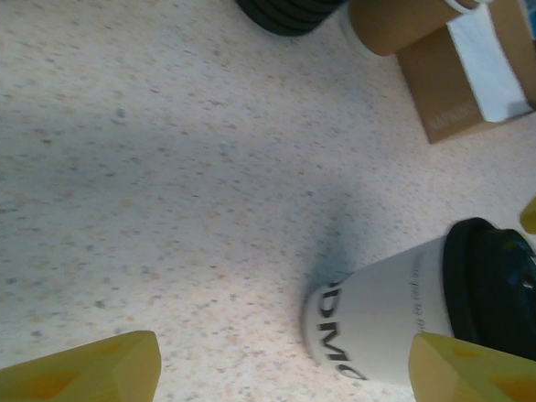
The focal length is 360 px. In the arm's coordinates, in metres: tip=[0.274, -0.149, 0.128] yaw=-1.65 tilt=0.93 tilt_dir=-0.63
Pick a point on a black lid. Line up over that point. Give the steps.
Black lid: pixel (501, 304)
Where the gripper would land: (156, 334)
Gap right in the picture ≈ 0.097 m
Gap up in the picture ≈ 0.014 m
Picture right, in the arm's axes = (cos(yaw), sin(yaw)) = (cos(-1.65), sin(-1.65)) = (-0.079, -0.997)
Picture up, in the arm's axes = (-sin(yaw), cos(yaw)) = (0.997, -0.079)
Move = gap right · picture right + gap up · picture up = 0.097 · (-0.079, -0.997) + 0.014 · (0.997, -0.079) = (0.006, -0.098) m
New position = tip + move = (0.274, -0.149) + (0.006, -0.098) = (0.280, -0.247) m
Length of the move = √(0.006² + (-0.098)²) = 0.098 m
Lined up already (within 0.02 m)? 0.098 ≥ 0.02, so no
